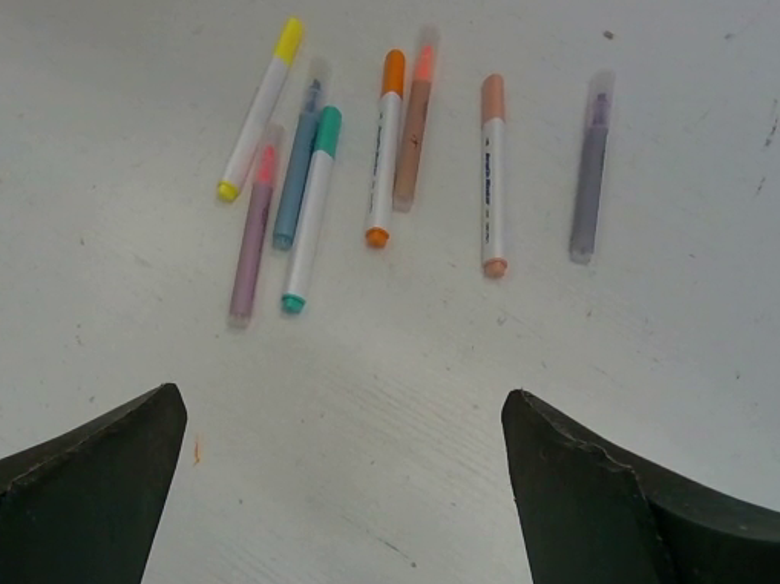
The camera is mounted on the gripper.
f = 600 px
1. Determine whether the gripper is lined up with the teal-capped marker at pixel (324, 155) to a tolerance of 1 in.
No.
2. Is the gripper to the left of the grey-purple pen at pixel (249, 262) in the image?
No.
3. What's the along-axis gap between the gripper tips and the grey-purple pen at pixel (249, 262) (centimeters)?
15.2
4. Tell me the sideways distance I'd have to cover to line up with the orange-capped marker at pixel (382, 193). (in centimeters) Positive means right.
+1.4
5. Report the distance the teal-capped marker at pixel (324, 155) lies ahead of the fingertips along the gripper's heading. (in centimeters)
20.8
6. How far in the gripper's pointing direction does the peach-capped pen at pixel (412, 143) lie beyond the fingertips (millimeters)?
217
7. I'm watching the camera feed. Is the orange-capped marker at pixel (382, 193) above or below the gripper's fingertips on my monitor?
Above.
